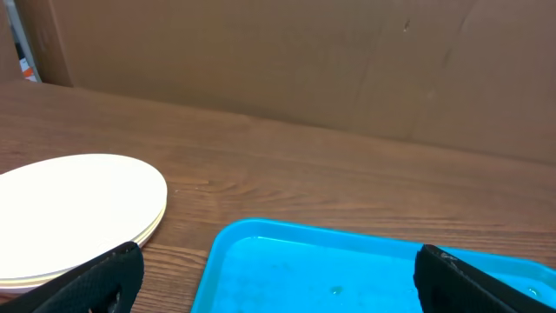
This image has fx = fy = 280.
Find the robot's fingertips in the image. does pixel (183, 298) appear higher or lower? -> Lower.
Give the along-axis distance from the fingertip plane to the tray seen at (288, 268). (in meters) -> 0.136 m.
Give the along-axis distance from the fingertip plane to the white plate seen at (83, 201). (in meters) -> 0.186 m.
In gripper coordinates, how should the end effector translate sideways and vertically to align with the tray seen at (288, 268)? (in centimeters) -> Right: 1.0 cm and down: 15.4 cm.
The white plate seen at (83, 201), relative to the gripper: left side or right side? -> Left.
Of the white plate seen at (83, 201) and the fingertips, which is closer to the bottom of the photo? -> The fingertips.
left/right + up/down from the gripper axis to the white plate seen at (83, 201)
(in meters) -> Left: 0.217 m and down: 0.109 m.
